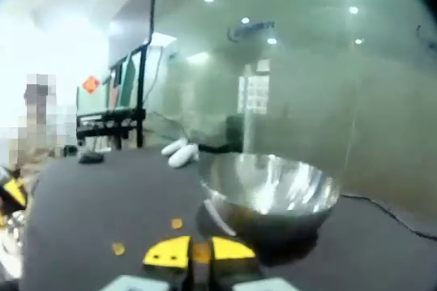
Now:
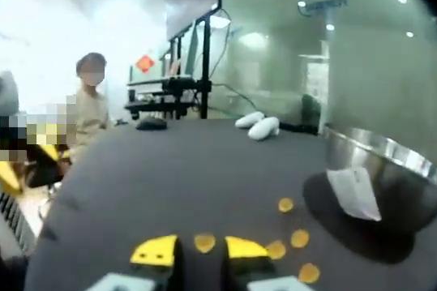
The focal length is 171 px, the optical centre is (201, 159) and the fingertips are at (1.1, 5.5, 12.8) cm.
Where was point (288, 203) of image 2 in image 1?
[179, 222]
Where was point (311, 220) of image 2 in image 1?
[197, 234]
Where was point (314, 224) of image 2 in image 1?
[198, 238]
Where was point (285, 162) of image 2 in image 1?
[193, 187]
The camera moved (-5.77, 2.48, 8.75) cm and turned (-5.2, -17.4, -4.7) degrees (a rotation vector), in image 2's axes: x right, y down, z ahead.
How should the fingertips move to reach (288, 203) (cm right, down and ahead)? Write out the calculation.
In image 1: (179, 222)
Lens distortion: too large to triangulate
Depth by eye ≈ 16.0 cm
Right of the camera ≈ 9.2 cm
Down from the camera ≈ 4.6 cm
From the fingertips = (right, down, depth) - fingertips = (9.2, 4.6, 16.0) - (1.1, 5.5, 12.8) = (8.1, -0.9, 3.2) cm
Is that point where the fingertips would close? no
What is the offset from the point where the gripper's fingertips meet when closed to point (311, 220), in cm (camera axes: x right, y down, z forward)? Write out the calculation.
In image 1: (197, 234)
Lens distortion: too large to triangulate
Depth by eye ≈ 14.0 cm
Right of the camera ≈ 11.3 cm
Down from the camera ≈ 6.2 cm
From the fingertips = (right, down, depth) - fingertips = (11.3, 6.2, 14.0) - (1.1, 5.5, 12.8) = (10.2, 0.7, 1.2) cm
Is that point where the fingertips would close? no
